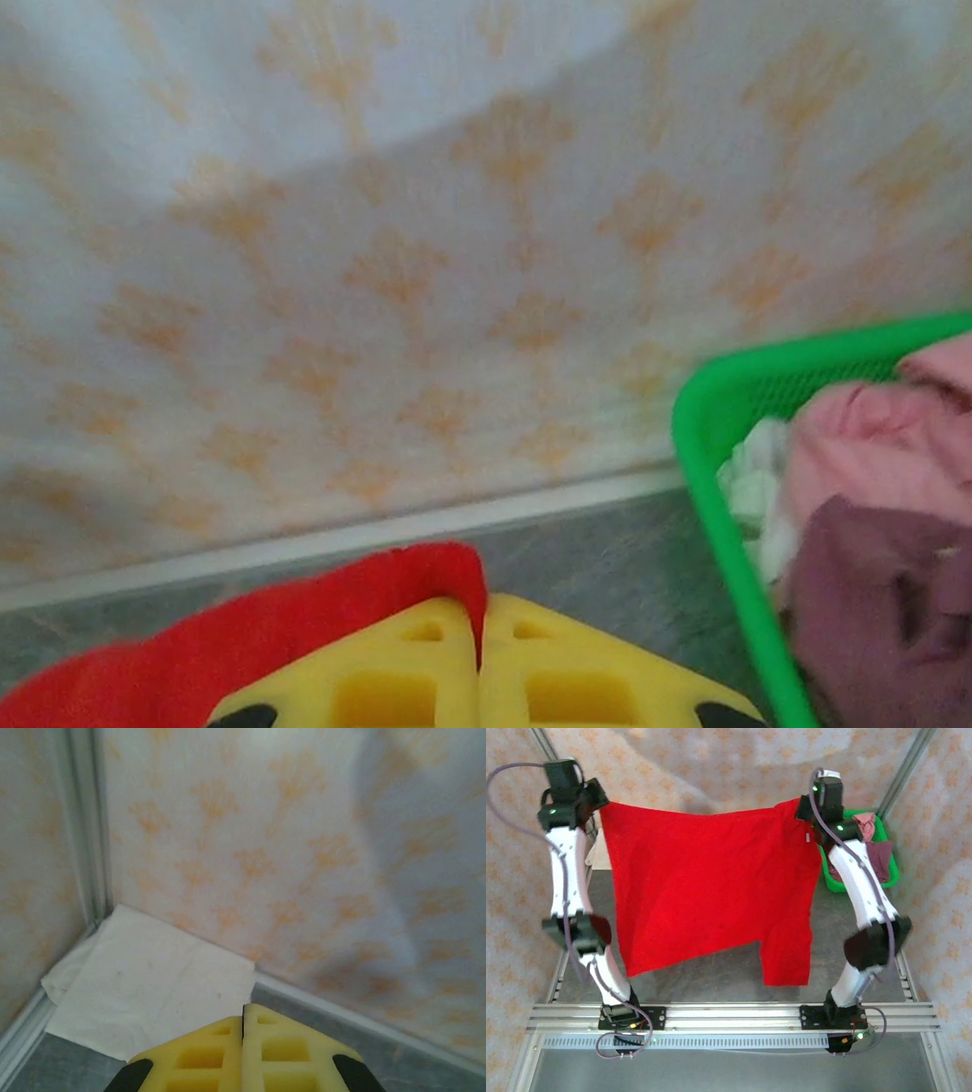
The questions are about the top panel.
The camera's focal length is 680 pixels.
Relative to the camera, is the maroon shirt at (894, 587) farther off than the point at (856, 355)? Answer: no
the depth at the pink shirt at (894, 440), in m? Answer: About 0.421m from the camera.
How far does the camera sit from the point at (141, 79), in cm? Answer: 28.8cm from the camera.
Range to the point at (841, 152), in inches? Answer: The depth is 14.0in.
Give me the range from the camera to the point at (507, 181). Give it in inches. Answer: Its depth is about 13.6in.
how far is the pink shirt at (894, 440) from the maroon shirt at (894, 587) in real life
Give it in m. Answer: Roughly 0.132m in a straight line.
